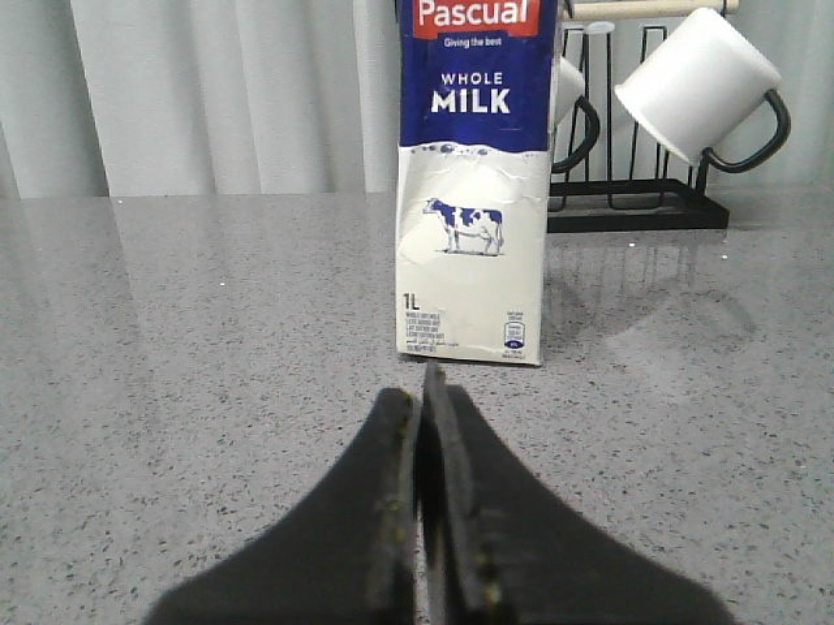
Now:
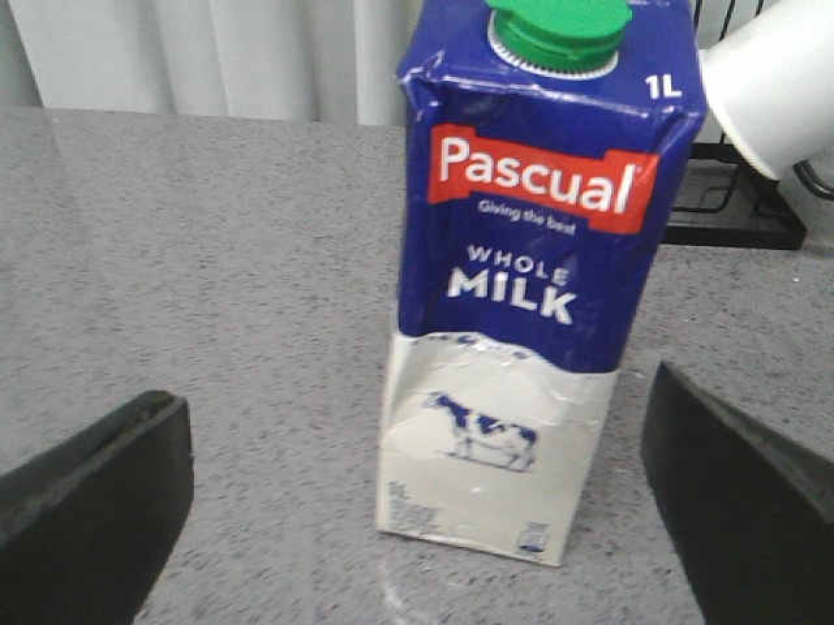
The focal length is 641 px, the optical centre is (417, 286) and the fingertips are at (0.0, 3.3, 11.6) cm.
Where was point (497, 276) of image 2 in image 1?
[460, 93]
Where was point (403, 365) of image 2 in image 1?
[406, 174]
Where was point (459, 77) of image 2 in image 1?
out of view
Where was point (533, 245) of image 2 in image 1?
[479, 62]
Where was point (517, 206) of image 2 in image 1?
[467, 37]
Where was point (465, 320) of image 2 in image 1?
[444, 132]
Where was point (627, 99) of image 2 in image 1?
out of view
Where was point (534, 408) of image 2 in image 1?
[496, 192]
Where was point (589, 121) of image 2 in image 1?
out of view
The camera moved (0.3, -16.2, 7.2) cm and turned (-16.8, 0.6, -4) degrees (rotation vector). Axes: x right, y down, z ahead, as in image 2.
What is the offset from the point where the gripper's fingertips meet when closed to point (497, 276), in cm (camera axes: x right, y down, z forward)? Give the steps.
Match in image 1: (460, 93)
Lens distortion: small
With the camera's turn undone = (460, 93) rotated by (16.8, -0.6, 4) degrees = (482, -135)
Shift in y = -135 - 276 = -411 px
Pixels from centre = -135 - 286 = -421 px
Depth = (focal length * move down - pixels from centre * move ahead) / shift = (641 * (-16.2) - (-421) * 7.2) / (-411) = (-10384.2 - (-3031.2)) / (-411) = -7353 / (-411) = 17.9 cm
Right of the camera = (x - centre x) * depth / focal length = (497 - 417) * 17.9 / 641 = 2.2 cm
Down from the camera = (y - centre y) * depth / focal length = (276 - 286) * 17.9 / 641 = -0.3 cm
Offset = (right, down, depth) - fingertips = (2.2, -0.3, 17.9) - (0.0, 3.3, 11.6) = (2.2, -3.6, 6.3) cm
Is that point where the fingertips would close? no
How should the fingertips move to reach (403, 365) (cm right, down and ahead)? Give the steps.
Match in image 1: (406, 174)
Lens distortion: small
With the camera's turn undone = (406, 174) rotated by (16.8, -0.6, 4) degrees = (413, -37)
Shift in y = -37 - 365 = -402 px
Pixels from centre = -37 - 286 = -323 px
Depth = (focal length * move down - pixels from centre * move ahead) / shift = (641 * (-16.2) - (-323) * 7.2) / (-402) = (-10384.2 - (-2325.6)) / (-402) = -8058.6 / (-402) = 20.0 cm
Right of the camera = (x - centre x) * depth / focal length = (403 - 417) * 20.0 / 641 = -0.4 cm
Down from the camera = (y - centre y) * depth / focal length = (365 - 286) * 20.0 / 641 = 2.5 cm
Offset = (right, down, depth) - fingertips = (-0.4, 2.5, 20.0) - (0.0, 3.3, 11.6) = (-0.4, -0.8, 8.4) cm
Is that point where the fingertips would close? no
